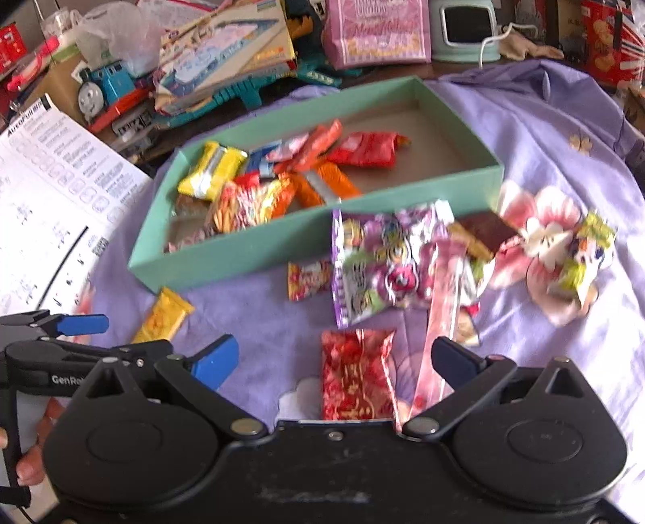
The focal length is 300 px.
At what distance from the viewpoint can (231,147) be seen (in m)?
0.422

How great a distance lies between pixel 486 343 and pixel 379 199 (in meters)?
0.140

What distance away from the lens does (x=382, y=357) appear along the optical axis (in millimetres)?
200

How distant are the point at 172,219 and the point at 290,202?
176 mm

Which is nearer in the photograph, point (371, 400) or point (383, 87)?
point (371, 400)

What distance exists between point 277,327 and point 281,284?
4.3 centimetres

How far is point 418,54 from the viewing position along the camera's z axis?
49.5 cm

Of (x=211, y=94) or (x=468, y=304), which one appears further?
(x=211, y=94)

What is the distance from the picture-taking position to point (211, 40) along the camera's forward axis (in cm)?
46.9

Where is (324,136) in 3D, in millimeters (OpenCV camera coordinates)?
(-12, -169, 366)

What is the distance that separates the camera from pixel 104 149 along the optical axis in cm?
54.8

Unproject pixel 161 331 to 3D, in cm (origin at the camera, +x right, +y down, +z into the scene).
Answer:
(-17.6, 6.6, 26.6)

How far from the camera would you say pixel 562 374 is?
0.068m

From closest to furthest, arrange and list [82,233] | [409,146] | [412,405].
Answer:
[412,405], [409,146], [82,233]

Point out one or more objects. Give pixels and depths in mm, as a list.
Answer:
- small red-and-yellow candy packet (308,279): 257 mm
- red packet (365,150): 331 mm
- yellow-green wrapped sweet (584,258): 186 mm
- large purple character bag (383,265): 220 mm
- pink bag (377,30): 441 mm
- brown packet (481,236): 220 mm

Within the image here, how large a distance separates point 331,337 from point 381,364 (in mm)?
44

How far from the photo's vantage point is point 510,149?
11.98 inches

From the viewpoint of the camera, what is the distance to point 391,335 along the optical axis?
21.4 cm
